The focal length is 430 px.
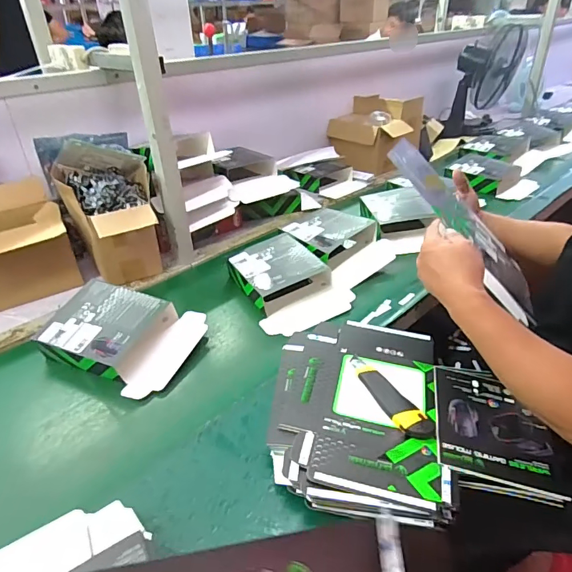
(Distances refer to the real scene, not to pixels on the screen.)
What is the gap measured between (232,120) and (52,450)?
1.515 metres

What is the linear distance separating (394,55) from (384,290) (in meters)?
1.601

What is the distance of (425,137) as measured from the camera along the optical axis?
1.712 metres

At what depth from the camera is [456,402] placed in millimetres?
631

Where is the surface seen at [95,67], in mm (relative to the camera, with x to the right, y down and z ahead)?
(-470, -539, 1061)

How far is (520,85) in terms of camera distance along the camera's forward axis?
2360 mm

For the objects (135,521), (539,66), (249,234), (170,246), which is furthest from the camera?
(539,66)

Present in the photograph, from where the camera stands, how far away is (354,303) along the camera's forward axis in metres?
0.888

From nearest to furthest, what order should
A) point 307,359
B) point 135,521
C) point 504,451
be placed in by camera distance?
point 135,521 < point 504,451 < point 307,359

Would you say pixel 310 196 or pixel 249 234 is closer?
pixel 249 234

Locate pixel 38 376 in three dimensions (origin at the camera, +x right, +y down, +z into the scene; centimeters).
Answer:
(-42.8, 15.6, 74.5)

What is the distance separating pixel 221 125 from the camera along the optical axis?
1788mm

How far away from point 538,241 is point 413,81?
4.904 feet

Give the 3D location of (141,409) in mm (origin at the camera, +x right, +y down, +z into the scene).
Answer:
(-229, 195, 681)

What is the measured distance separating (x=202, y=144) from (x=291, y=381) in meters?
0.727

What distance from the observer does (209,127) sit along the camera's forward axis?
1770 mm

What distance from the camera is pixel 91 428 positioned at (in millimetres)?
647

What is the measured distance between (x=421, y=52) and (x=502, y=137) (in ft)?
2.240

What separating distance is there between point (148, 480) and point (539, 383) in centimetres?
51.0

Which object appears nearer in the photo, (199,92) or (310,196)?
(310,196)

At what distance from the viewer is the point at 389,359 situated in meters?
0.706

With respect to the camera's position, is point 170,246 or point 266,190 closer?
point 170,246

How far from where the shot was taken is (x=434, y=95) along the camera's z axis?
6.918 ft
